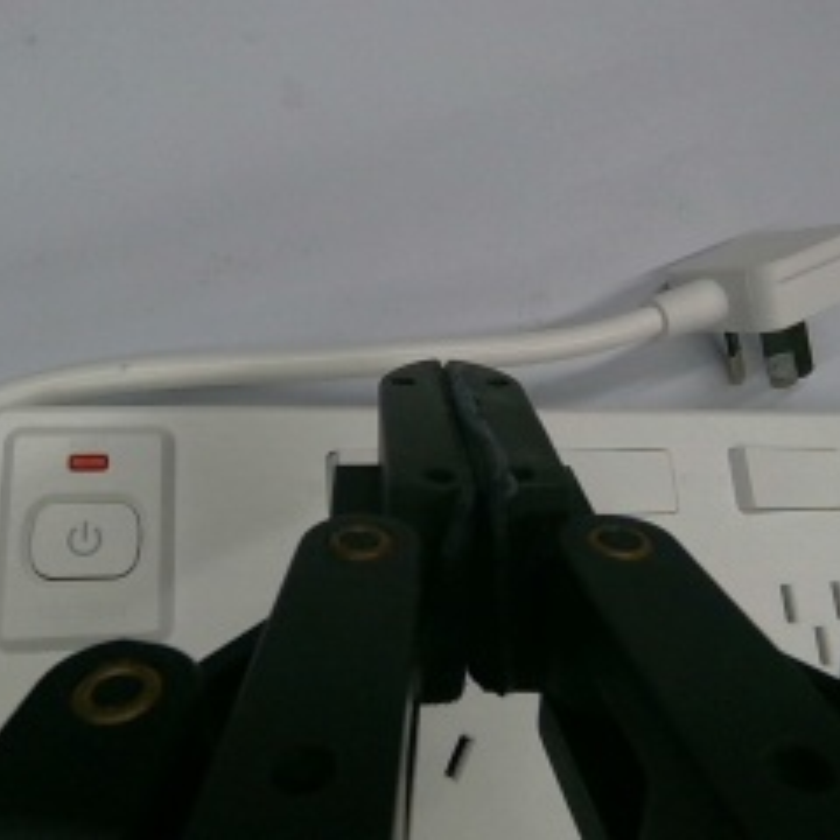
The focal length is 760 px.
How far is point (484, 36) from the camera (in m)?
0.213
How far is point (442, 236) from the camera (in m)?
0.193
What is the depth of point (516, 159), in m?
0.204
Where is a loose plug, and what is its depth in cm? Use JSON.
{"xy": [782, 292], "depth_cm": 16.9}
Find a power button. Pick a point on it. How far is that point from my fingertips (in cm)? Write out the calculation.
Where the fingertips would meet: at (459, 433), depth ≈ 11.2 cm
Power button: at (89, 537), depth ≈ 13.1 cm
Forward = object depth - fingertip depth = 13.1 - 11.2 = 1.9 cm
Right of the fingertips ≈ -6.2 cm
Down from the fingertips ≈ 1.8 cm
Distance = √(forward² + right² + down²) = √(1.9² + (-6.2)² + 1.8²) = 6.7 cm
